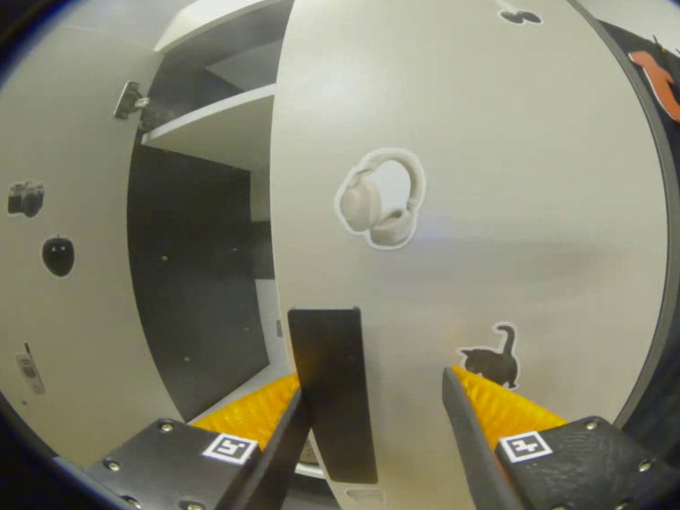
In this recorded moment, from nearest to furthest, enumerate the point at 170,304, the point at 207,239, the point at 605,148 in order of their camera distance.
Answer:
1. the point at 605,148
2. the point at 170,304
3. the point at 207,239

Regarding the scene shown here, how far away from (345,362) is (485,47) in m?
0.209

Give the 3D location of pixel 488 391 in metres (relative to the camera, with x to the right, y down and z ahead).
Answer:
(0.064, 0.070, 0.102)

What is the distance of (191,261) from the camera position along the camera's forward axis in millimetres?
386

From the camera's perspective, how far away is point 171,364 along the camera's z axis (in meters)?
0.315

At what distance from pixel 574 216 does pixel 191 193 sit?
44.5 cm

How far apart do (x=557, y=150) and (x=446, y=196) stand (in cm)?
7.1

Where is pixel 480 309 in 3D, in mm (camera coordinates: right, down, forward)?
(67, 30, 125)

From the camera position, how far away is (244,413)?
0.098 m

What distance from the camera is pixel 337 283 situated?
0.139m

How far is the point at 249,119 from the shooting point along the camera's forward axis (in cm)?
26.3

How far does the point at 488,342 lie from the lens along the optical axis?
12.5 cm

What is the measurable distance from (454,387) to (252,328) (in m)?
0.484

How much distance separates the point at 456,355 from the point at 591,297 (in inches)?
3.34

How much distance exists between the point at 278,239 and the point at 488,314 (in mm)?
113

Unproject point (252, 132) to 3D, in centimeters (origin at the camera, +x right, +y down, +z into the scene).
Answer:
(-11.0, -16.5, 30.8)

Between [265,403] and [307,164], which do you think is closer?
[265,403]

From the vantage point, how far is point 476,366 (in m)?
0.128

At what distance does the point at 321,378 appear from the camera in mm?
124

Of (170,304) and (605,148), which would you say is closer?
(605,148)

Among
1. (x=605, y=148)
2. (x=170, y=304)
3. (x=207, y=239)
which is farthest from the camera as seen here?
(x=207, y=239)

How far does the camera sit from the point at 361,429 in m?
0.126

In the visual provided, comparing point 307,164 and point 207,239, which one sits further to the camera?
point 207,239
